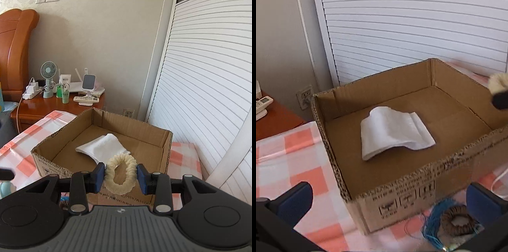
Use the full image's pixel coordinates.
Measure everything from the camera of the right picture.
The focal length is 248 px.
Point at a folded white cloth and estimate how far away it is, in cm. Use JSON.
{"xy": [392, 132], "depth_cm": 36.4}
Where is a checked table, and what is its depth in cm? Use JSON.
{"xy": [276, 155], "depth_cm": 41.1}
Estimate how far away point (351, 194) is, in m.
0.311
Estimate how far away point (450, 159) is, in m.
0.261
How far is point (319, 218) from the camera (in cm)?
30.5
